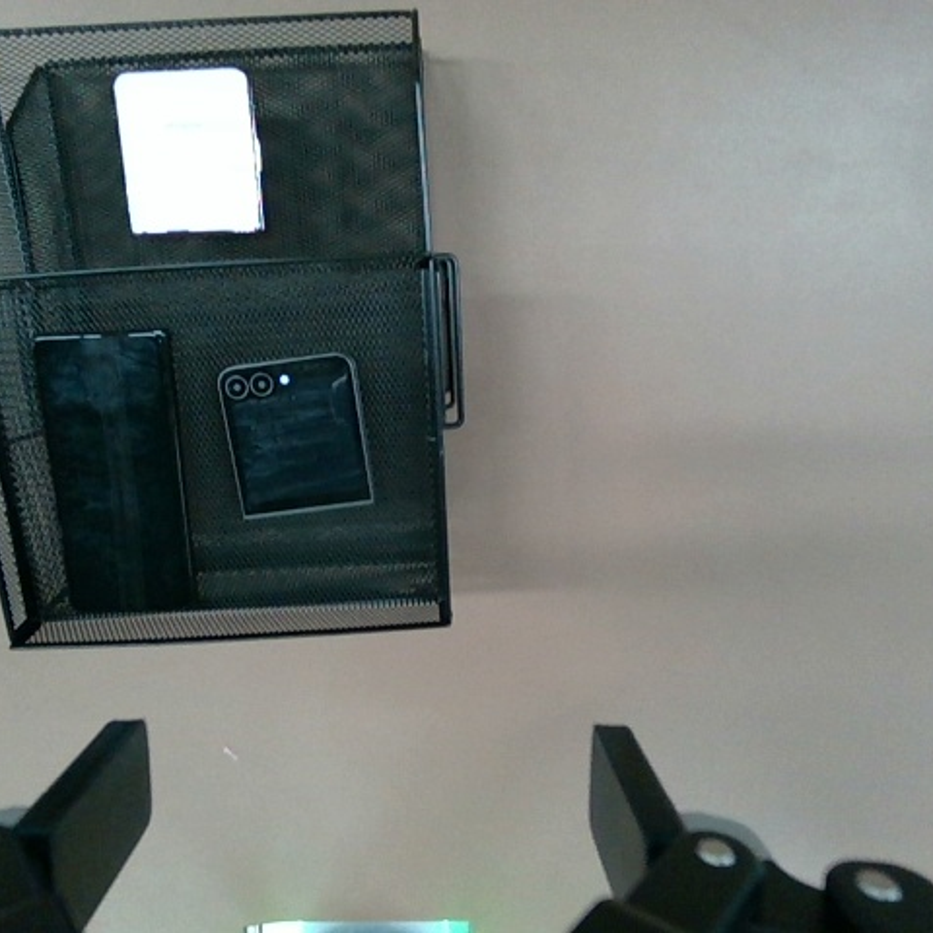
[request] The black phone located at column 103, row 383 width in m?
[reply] 0.070 metres
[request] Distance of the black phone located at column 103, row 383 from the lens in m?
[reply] 0.391 metres
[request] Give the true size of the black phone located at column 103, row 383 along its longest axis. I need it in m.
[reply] 0.154 metres
